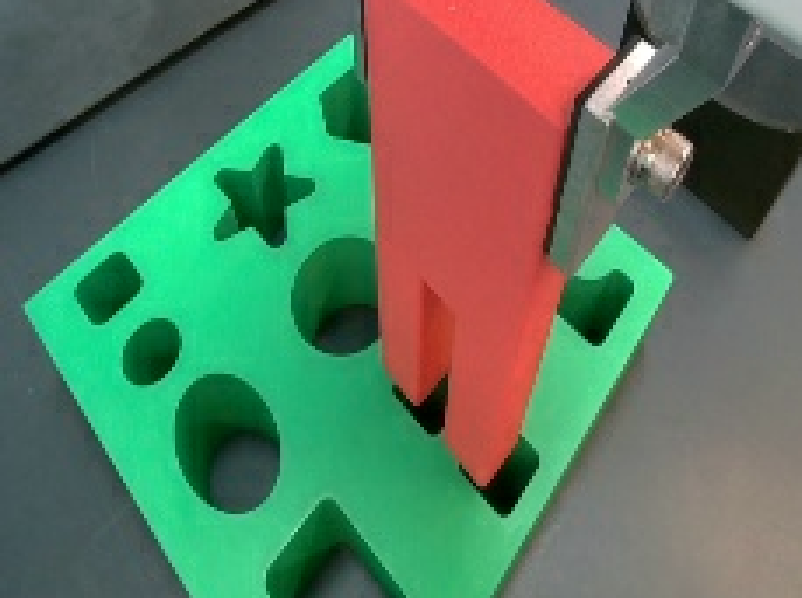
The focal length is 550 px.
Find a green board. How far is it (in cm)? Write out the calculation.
Position in the image: (201, 319)
Edge pixels: (110, 235), (530, 526)
Size in pixels = √((530 - 110)² + (526 - 235)²) = 511 px
Actual size ≈ 23.3 cm
Distance = focal length × actual size / size in pixels = 550 × 23.3 / 511 = 25.1 cm
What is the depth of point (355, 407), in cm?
24.3
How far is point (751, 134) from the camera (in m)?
0.320
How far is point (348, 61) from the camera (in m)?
0.347
